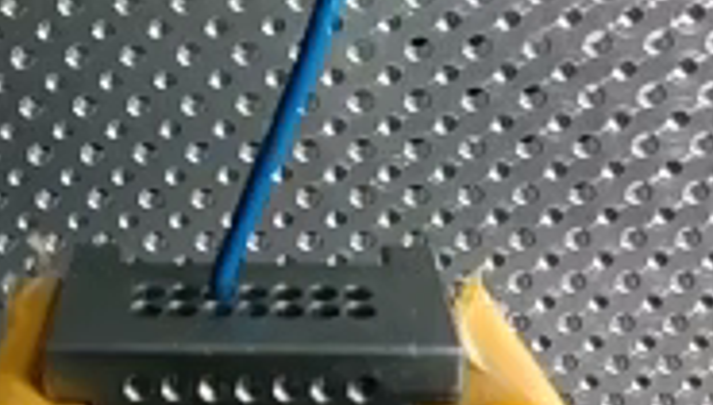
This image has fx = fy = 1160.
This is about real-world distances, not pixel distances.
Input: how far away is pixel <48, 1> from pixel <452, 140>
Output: My estimate is 15.3 cm.
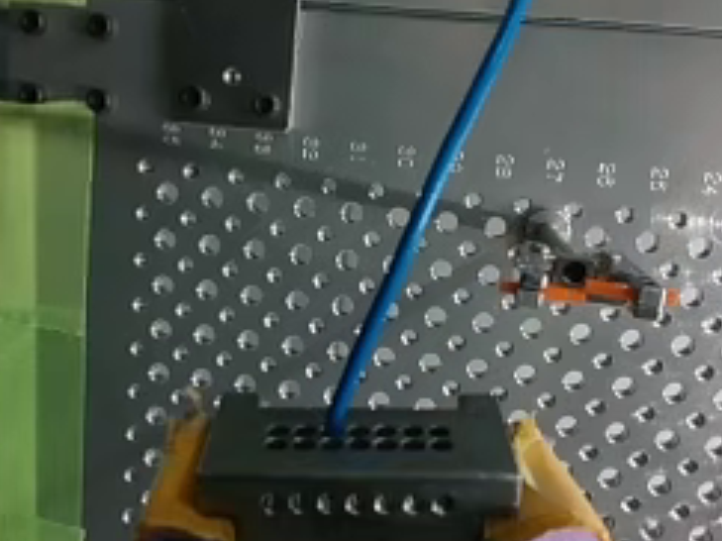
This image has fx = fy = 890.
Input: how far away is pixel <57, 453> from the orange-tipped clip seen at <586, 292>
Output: My estimate is 28.8 cm.
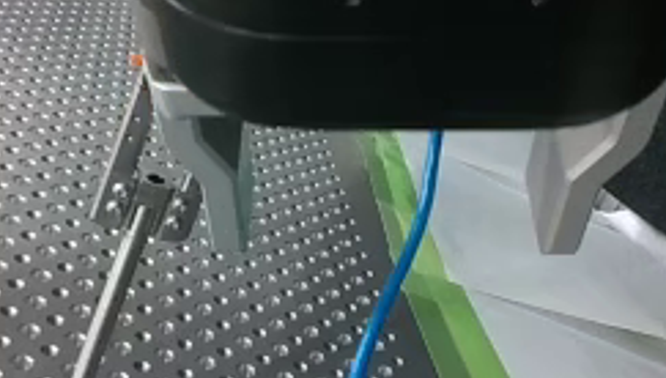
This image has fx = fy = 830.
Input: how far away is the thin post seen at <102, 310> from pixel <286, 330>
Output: My estimate is 16.1 cm.
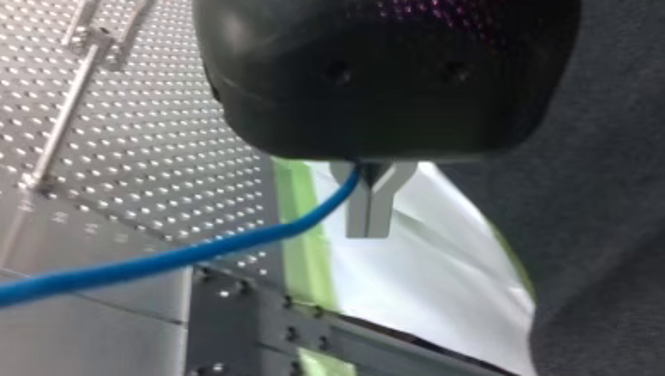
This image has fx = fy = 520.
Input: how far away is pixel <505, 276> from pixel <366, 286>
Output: My estimate is 32.6 cm.
